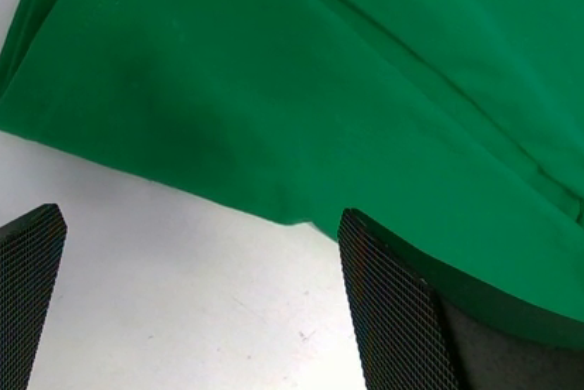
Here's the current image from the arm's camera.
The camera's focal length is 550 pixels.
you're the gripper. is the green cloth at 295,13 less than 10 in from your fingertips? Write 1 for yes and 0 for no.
1
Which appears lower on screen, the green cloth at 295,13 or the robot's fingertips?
the robot's fingertips
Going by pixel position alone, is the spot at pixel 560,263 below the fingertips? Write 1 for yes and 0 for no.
1
